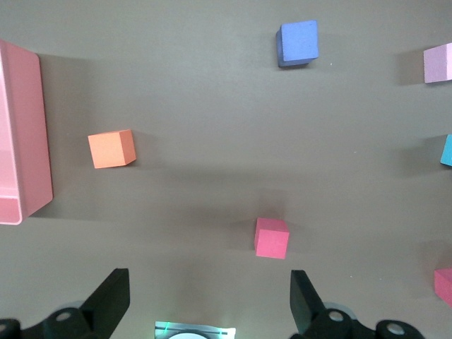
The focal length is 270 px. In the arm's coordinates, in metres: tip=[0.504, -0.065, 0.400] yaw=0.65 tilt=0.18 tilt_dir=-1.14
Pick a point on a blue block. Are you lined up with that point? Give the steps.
Blue block: pixel (297, 38)
Going straight down, the gripper lands at: (230, 151)
Error right in the picture ≈ 0.116 m
Error up in the picture ≈ 0.198 m
Picture right, in the arm's axes = (cos(yaw), sin(yaw)) = (cos(0.65), sin(0.65)) = (0.796, 0.605)
Picture up, in the arm's axes = (-sin(yaw), cos(yaw)) = (-0.605, 0.796)
Move = error right · picture right + error up · picture up = 0.116 · (0.796, 0.605) + 0.198 · (-0.605, 0.796) = (-0.027, 0.228) m
Goal = tip + move = (0.504, -0.065) + (-0.027, 0.228) = (0.477, 0.163) m
Distance to move = √((-0.027)² + 0.228²) = 0.230 m
Lined up (within 0.02 m)? 0.230 ≥ 0.02, so no
